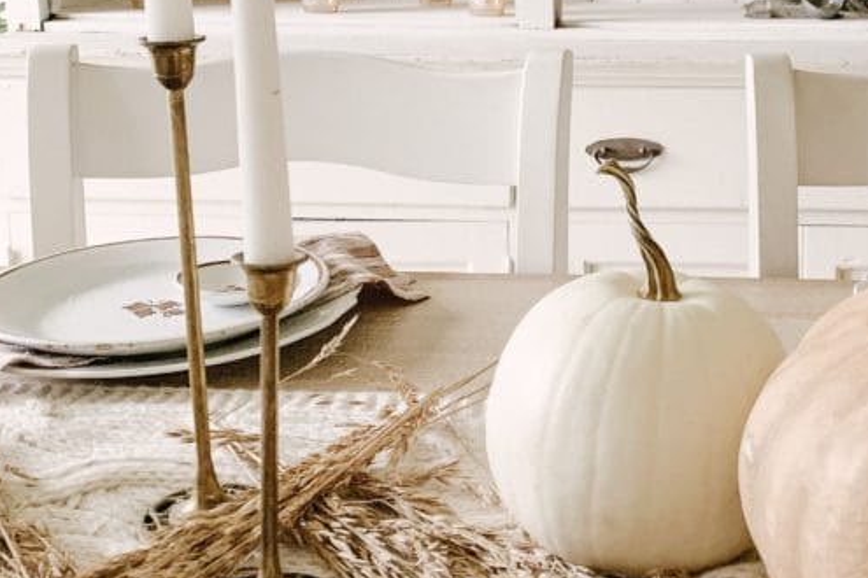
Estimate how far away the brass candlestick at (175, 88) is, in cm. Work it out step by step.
Edges: (184, 40), (184, 515)
Physical span ≈ 21.8 cm
Apparent span = 515 - 40 = 475 px
Focal length ≈ 1310 px
Depth = focal length * physical span / apparent span = 1310 * 21.8 / 475 = 60.1 cm
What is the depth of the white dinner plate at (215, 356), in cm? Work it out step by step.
Edges: (5, 370), (358, 301)
Physical span ≈ 22.3 cm
Apparent span = sqrt((358 - 5)^2 + (370 - 301)^2) = 360 px
Depth = focal length * physical span / apparent span = 1310 * 22.3 / 360 = 81.1 cm
